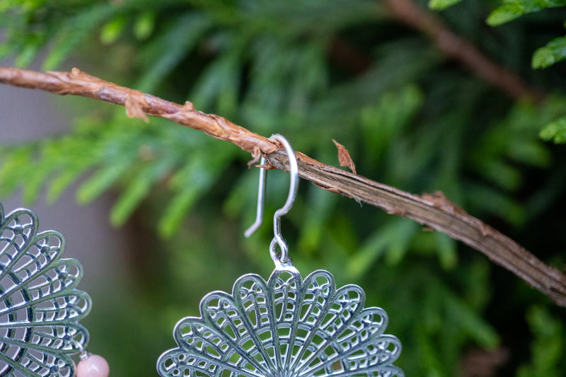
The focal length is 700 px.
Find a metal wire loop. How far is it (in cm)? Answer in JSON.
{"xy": [282, 209], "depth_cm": 10.4}
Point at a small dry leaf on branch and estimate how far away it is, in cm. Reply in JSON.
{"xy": [344, 157], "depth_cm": 10.4}
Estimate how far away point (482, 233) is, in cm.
10.2
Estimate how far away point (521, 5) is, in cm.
10.4
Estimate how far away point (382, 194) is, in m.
0.103
